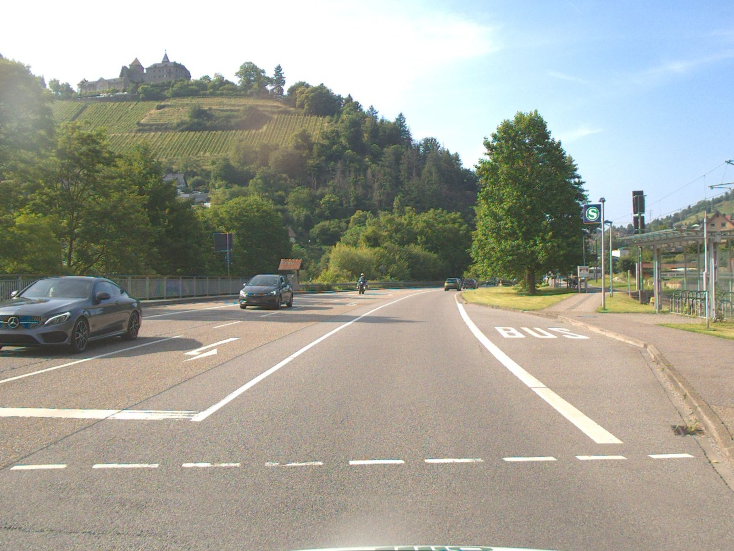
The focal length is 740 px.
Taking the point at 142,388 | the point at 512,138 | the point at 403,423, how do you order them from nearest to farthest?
the point at 403,423 < the point at 142,388 < the point at 512,138

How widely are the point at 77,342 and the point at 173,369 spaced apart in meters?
3.38

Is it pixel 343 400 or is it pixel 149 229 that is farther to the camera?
pixel 149 229

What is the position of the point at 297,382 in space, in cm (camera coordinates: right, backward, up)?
(-100, -1078, -148)

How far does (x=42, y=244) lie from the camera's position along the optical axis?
31766mm

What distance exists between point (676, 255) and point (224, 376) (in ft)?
76.0

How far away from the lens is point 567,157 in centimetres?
7203

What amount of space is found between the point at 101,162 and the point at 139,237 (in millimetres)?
4931

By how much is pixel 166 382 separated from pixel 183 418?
2884 mm

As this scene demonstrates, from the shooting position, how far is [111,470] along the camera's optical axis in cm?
587

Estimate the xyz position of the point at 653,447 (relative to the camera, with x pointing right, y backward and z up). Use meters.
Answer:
(2.66, -6.79, -1.52)

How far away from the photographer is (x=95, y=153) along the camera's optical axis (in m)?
43.7

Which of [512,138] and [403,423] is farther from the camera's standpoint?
[512,138]

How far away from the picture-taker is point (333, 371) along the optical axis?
12.2 metres

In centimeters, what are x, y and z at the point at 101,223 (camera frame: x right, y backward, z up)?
(-1544, -4363, 288)

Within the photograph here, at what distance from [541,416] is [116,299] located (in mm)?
10651

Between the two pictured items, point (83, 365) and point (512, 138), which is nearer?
point (83, 365)

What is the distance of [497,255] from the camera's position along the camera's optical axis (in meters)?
60.7

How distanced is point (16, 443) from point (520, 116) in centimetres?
6185

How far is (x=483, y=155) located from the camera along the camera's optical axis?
64.2m

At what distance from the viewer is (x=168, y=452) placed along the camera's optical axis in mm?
6554

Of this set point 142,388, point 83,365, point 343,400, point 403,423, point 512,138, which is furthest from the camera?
point 512,138

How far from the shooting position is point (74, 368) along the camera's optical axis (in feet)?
40.5
